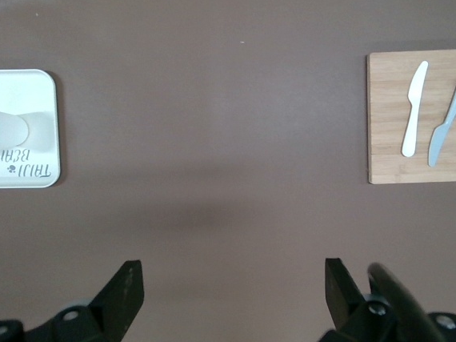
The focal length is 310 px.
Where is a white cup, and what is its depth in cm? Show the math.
Location: (10, 126)
Endpoints: (12, 114), (12, 146)
Apparent span = 146 - 114 = 32 px
Physical span ~ 5.7 cm
Distance from the camera = focal length * physical span / apparent span = 310 * 5.7 / 32 = 55.2 cm
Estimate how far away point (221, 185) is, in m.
0.585
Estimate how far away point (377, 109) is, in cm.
55.9
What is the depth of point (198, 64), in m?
0.571
